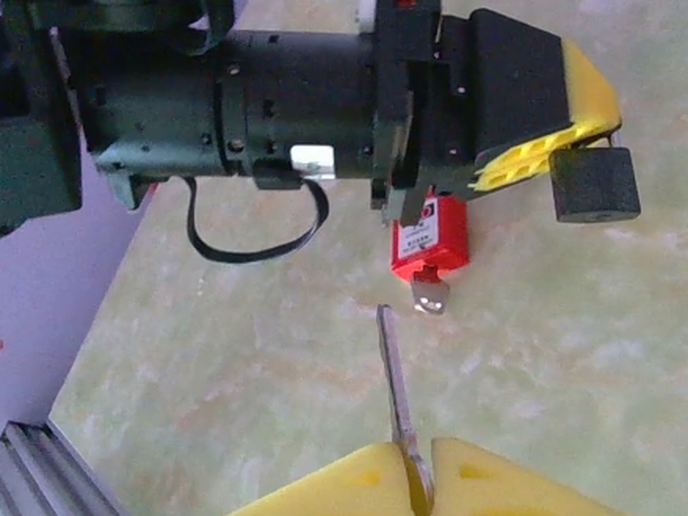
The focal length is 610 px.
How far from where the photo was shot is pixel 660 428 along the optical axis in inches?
8.80

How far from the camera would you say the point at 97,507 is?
0.53 meters

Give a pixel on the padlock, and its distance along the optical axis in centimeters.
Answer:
[430, 234], 32.4 centimeters

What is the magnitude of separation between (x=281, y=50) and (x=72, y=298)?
0.60m

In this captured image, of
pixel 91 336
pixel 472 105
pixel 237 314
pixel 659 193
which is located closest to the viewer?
pixel 472 105

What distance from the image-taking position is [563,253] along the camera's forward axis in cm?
28.3

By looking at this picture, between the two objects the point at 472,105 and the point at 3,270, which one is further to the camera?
the point at 3,270

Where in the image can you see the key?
[395, 378]

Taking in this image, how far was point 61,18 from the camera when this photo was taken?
0.18 m

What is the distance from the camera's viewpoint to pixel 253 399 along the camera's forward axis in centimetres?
41.4

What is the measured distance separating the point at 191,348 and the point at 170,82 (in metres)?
0.32

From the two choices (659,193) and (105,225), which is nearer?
(659,193)

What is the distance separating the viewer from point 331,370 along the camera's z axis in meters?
0.37

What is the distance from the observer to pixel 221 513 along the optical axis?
0.39 metres

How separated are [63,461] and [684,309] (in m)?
0.58

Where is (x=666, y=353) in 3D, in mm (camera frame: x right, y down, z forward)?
(128, 38, 232)

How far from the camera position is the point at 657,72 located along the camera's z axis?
0.28 metres

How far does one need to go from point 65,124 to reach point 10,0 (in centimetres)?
4.0

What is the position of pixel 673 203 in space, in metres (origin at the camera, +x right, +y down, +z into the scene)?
(0.144, -0.024, 0.252)
